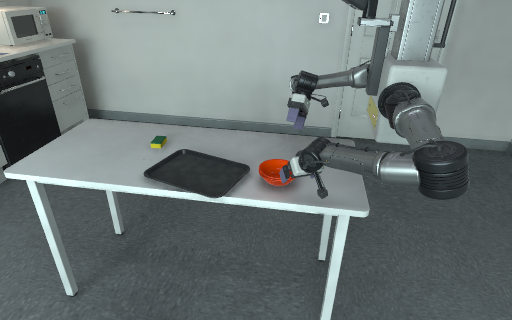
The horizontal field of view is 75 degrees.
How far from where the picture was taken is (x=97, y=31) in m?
3.395

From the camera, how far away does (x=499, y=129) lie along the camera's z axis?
10.563 feet

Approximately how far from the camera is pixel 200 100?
3.567 metres

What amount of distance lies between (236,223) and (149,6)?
229.4cm

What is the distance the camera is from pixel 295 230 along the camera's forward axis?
86.25 inches

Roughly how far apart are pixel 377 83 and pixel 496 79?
2.537 meters

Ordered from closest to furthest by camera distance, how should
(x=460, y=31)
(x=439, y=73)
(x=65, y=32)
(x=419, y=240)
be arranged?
(x=439, y=73)
(x=419, y=240)
(x=460, y=31)
(x=65, y=32)

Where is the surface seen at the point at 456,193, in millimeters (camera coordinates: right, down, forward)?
(407, 68, 681)

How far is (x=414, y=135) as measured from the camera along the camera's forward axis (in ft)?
2.705

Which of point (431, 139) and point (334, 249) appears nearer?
point (431, 139)

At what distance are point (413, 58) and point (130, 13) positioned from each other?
2958 mm

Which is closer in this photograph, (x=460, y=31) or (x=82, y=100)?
(x=460, y=31)

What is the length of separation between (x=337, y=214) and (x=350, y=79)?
2.130 ft

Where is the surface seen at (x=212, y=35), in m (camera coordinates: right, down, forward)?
(-0.419, -1.199, 3.234)

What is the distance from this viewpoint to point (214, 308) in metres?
1.661

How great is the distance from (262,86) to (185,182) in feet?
7.531

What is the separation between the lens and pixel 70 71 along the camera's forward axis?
3.177 m

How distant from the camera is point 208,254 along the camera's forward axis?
198.5 cm

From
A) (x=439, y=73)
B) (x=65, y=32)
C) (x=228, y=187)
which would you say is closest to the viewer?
(x=439, y=73)

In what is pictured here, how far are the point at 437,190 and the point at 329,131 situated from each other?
2846 millimetres

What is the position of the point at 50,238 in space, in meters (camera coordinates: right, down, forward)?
(-0.929, 0.355, 1.518)

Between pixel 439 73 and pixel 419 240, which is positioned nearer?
pixel 439 73

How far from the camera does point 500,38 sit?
9.405 feet
